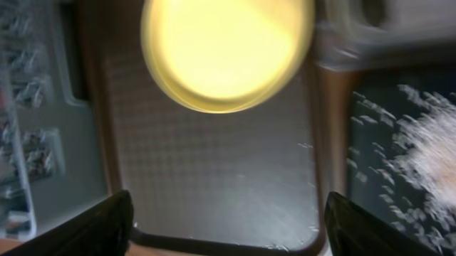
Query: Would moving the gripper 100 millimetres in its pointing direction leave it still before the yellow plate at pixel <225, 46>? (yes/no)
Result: yes
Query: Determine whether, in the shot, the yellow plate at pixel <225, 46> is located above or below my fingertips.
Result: above
